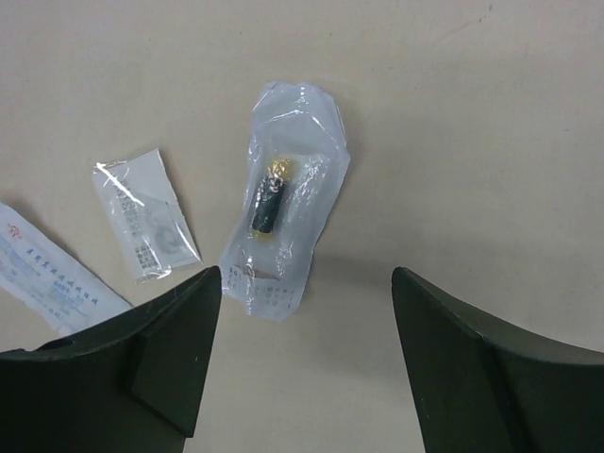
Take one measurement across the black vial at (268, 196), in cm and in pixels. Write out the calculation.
True span ≈ 1.3 cm
Edge pixels: (256, 192), (280, 200)
Span in pixels = √((280 - 256)² + (200 - 192)²) = 25 px
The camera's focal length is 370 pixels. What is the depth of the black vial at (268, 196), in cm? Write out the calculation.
Distance from the camera = focal length · true span / span in pixels = 370 · 1.3 / 25 = 19.2 cm
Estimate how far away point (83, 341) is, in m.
0.08
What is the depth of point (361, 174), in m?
0.17
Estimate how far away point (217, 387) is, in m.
0.22
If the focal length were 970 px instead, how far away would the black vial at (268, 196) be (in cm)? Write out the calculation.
Distance from the camera = focal length · true span / span in pixels = 970 · 1.3 / 25 = 50.4 cm
